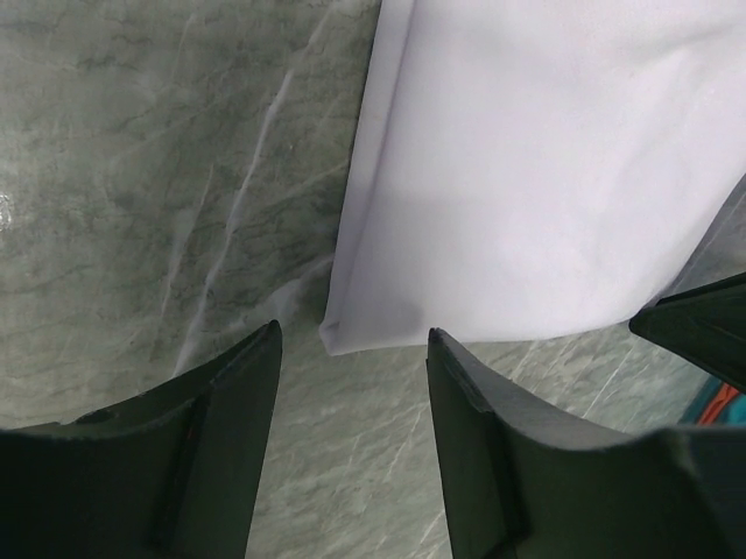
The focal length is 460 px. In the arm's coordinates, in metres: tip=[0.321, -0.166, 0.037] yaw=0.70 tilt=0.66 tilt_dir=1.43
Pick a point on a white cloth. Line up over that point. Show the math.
White cloth: pixel (550, 146)
Spot straight below the gripper: (320, 301)
Gap right in the picture ≈ 0.087 m
Gap up in the picture ≈ 0.052 m
Picture right, in the arm's axes = (cos(yaw), sin(yaw)) = (cos(0.70), sin(0.70)) = (0.765, 0.644)
Picture up, in the arm's axes = (-sin(yaw), cos(yaw)) = (-0.644, 0.765)
Move = gap right · picture right + gap up · picture up = 0.087 · (0.765, 0.644) + 0.052 · (-0.644, 0.765) = (0.033, 0.096) m
Target = tip + move = (0.321, -0.166) + (0.033, 0.096) = (0.354, -0.070) m
Distance to move = √(0.033² + 0.096²) = 0.102 m
Lined up before moving (within 0.02 m)? 0.102 ≥ 0.02, so no
